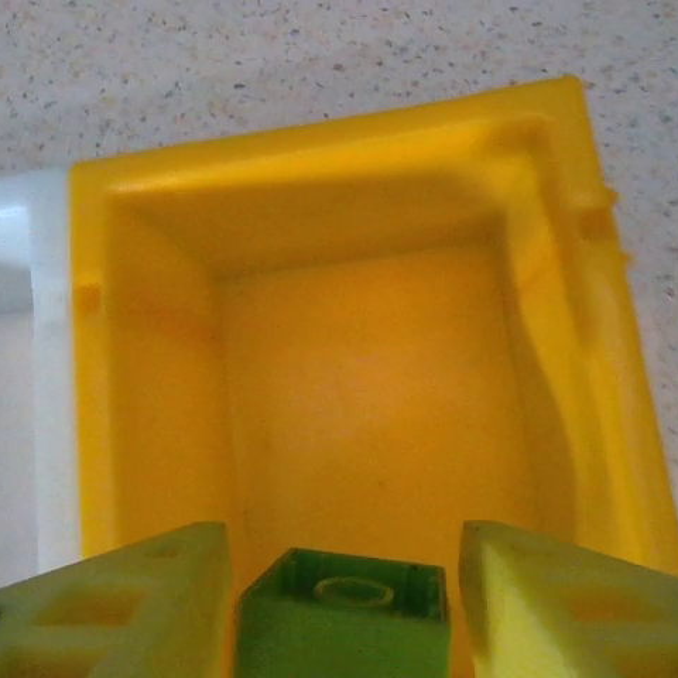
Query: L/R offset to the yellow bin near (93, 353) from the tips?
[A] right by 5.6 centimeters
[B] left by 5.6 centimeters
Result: B
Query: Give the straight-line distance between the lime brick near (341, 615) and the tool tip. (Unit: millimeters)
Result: 10 millimeters
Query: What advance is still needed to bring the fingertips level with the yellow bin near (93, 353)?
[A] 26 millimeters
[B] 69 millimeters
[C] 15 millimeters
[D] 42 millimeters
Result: D
